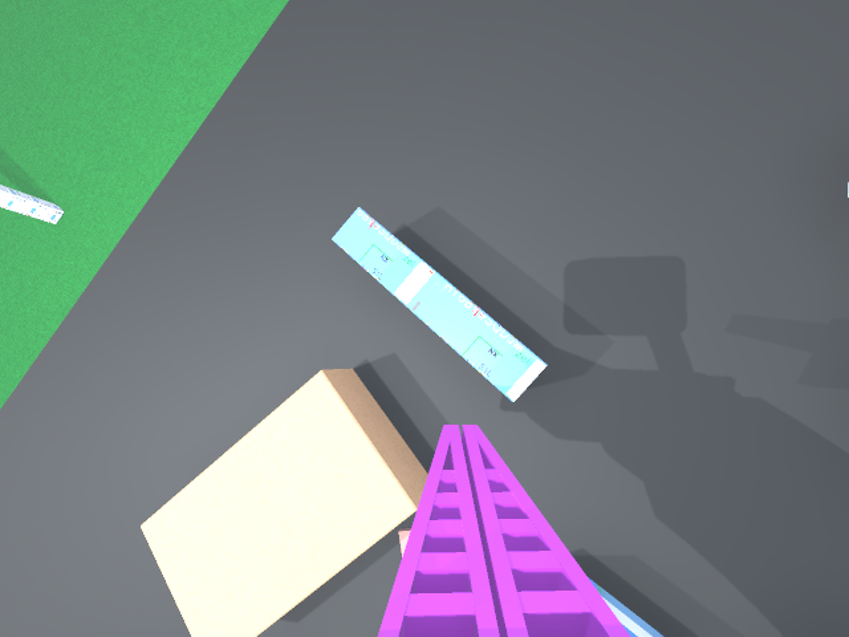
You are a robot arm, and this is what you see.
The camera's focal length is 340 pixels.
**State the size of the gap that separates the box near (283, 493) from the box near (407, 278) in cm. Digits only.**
5.8

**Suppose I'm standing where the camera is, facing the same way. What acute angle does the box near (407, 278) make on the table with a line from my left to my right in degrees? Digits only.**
42

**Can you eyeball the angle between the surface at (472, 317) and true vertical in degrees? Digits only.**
90

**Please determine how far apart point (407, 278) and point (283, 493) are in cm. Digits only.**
13.4

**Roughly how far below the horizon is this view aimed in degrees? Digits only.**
76

